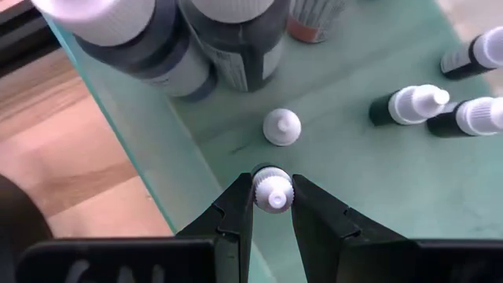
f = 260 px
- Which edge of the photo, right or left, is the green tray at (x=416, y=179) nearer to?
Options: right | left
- right
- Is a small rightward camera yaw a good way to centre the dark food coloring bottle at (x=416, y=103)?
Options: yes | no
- yes
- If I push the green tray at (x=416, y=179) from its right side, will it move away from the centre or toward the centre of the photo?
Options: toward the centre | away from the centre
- toward the centre
